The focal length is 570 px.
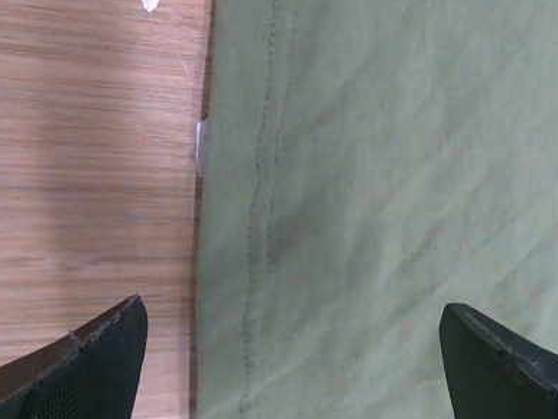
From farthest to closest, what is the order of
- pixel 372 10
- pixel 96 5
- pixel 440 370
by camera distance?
pixel 440 370 > pixel 372 10 > pixel 96 5

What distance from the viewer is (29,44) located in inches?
5.68

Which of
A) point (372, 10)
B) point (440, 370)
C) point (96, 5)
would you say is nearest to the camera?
point (96, 5)

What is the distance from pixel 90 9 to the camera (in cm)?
14.7

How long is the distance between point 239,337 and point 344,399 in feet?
0.151

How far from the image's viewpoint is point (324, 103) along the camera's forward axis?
170 mm

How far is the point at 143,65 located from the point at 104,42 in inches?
0.43

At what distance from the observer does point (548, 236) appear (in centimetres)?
20.5

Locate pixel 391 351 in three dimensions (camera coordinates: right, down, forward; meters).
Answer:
(0.039, 0.049, 0.193)

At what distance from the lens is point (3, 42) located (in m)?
0.142

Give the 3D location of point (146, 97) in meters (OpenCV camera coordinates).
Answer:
(-0.035, -0.030, 0.155)

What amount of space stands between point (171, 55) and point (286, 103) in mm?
35

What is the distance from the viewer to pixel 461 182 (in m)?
0.189

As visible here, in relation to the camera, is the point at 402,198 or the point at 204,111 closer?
the point at 204,111

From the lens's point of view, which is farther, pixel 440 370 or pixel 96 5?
pixel 440 370

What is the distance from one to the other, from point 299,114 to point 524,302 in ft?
0.372

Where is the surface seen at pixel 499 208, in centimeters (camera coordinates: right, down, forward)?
(7.8, 0.0, 19.6)

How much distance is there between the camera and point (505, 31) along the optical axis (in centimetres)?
18.3

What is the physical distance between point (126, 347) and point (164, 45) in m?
0.079

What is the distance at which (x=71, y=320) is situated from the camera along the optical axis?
0.523ft

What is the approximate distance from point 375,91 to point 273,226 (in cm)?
5.1

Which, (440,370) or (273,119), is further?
(440,370)

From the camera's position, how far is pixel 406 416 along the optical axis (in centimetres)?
20.0
